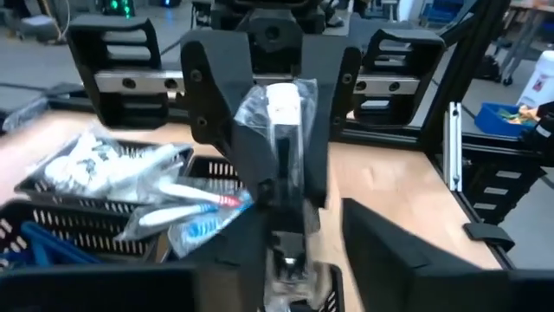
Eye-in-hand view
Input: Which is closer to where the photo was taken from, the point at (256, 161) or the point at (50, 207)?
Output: the point at (256, 161)
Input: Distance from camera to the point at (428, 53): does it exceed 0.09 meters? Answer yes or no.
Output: yes
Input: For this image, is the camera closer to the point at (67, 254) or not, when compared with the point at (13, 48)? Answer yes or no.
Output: yes
